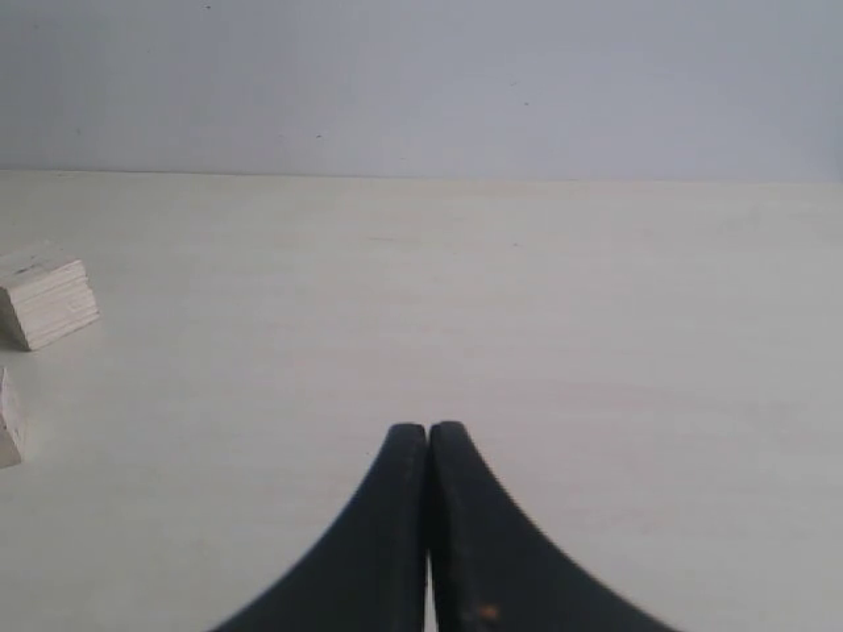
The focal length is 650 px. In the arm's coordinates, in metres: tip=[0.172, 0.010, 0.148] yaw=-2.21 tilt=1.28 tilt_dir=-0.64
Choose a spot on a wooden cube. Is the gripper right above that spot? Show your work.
Wooden cube: at (46, 294)
Spot straight below the gripper: below the image
Error right in the image ≈ -0.240 m
Error up in the image ≈ 0.265 m
Image right, in the arm's axes = (cos(yaw), sin(yaw)) = (cos(-2.21), sin(-2.21)) = (-0.597, -0.803)
Image up, in the arm's axes = (-sin(yaw), cos(yaw)) = (0.803, -0.597)
Move = error right · image right + error up · image up = -0.240 · (-0.597, -0.803) + 0.265 · (0.803, -0.597) = (0.356, 0.035) m
New position = tip + move = (0.172, 0.010) + (0.356, 0.035) = (0.528, 0.045) m
Length of the move = √(0.356² + 0.035²) = 0.358 m
Lined up (within 0.02 m)? 0.358 ≥ 0.02, so no
